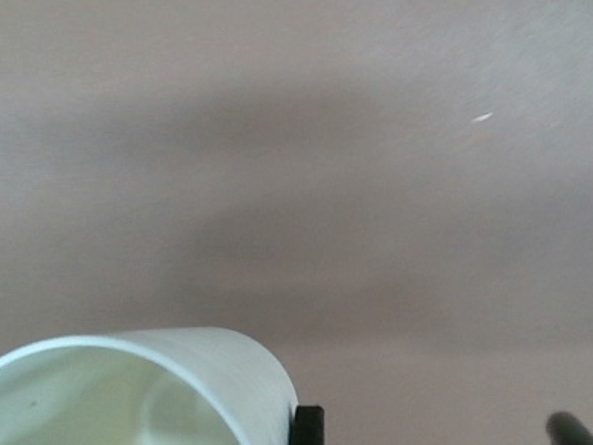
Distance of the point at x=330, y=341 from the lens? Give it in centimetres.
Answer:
It's 29.0 cm away.
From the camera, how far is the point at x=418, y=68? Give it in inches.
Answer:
I'd say 10.2 in.
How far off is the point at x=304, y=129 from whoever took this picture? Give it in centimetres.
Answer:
It's roughly 27.3 cm from the lens.
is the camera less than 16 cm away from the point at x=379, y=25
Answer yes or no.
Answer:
No
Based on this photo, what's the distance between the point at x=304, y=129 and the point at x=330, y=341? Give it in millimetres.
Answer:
Close to 104 mm.
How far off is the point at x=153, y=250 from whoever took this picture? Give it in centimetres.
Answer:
Somewhere near 29.7 cm.
